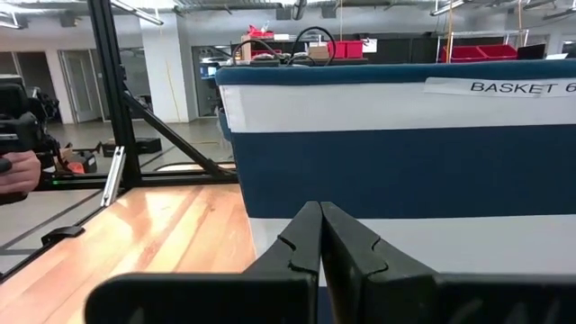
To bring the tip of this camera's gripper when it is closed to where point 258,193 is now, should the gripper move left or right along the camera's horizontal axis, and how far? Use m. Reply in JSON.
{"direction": "left", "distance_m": 0.032}

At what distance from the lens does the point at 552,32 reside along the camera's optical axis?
4382 millimetres

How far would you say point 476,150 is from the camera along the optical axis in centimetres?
17.6

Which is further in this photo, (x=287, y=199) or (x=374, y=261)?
(x=287, y=199)

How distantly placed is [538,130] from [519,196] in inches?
1.74

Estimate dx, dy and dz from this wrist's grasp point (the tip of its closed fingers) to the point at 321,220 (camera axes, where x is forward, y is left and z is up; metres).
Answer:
(-0.021, 0.001, 0.002)

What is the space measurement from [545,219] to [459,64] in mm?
124

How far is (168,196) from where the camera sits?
679mm

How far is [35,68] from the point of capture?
15.469 ft

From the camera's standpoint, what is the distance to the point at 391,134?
17.5cm

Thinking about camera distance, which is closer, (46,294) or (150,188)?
(46,294)

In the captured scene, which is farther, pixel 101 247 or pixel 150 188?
pixel 150 188

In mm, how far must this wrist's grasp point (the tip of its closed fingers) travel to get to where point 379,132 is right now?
87

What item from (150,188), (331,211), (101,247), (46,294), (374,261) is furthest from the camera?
(150,188)

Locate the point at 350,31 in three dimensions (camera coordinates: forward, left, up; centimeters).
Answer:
(472.6, -97.8, 217.1)

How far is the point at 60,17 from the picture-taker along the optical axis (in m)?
4.552

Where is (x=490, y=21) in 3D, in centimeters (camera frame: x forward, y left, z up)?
(451.8, -310.6, 224.1)

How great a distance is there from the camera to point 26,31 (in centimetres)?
457.6

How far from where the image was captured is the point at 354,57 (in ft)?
7.126

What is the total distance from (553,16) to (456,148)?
604.7 cm

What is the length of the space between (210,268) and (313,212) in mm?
366

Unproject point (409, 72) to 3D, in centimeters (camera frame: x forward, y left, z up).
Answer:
(16.0, -6.5, 5.1)

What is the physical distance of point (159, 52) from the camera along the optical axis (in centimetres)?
494.3

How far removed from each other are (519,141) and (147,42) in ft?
18.821

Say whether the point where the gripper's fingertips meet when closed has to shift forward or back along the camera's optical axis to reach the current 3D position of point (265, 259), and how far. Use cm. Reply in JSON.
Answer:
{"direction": "back", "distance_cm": 4.5}

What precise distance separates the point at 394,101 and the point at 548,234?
0.476ft

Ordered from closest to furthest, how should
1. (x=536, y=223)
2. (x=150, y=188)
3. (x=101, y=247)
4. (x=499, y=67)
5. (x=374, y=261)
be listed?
(x=374, y=261) < (x=499, y=67) < (x=536, y=223) < (x=101, y=247) < (x=150, y=188)
